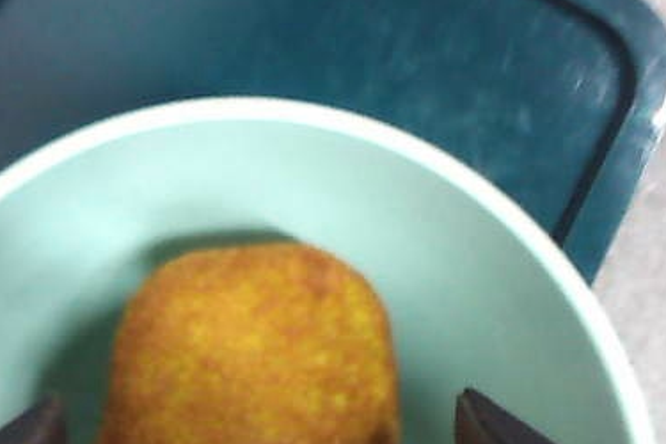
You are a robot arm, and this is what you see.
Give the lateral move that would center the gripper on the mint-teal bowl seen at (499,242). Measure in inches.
1.5 in to the right or so.
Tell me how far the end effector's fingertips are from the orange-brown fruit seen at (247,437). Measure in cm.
That's about 0.7 cm.
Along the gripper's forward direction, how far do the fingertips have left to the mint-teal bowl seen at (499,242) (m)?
The mint-teal bowl seen at (499,242): 0.018 m.
